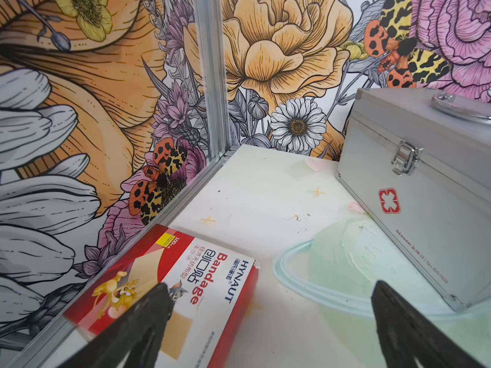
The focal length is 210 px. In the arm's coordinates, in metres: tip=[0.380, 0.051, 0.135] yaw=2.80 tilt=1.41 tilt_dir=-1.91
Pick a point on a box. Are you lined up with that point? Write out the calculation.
Box: pixel (192, 280)
Where the gripper would land if lowered vertically: below the picture
Gap right in the picture: about -0.073 m
Gap up in the picture: about 0.057 m
Picture right, in the arm's axes = (cos(yaw), sin(yaw)) = (cos(2.80), sin(2.80)) = (-0.942, 0.335)
Picture up, in the arm's axes = (-sin(yaw), cos(yaw)) = (-0.335, -0.942)
Move = gap right * picture right + gap up * picture up = -0.073 * (-0.942, 0.335) + 0.057 * (-0.335, -0.942) = (0.050, -0.078) m
Goal = tip + move = (0.380, 0.051) + (0.050, -0.078) = (0.430, -0.027) m
Length of the move = sqrt(0.050^2 + (-0.078)^2) = 0.093 m
Lined up (within 0.02 m)? 0.093 >= 0.02, so no
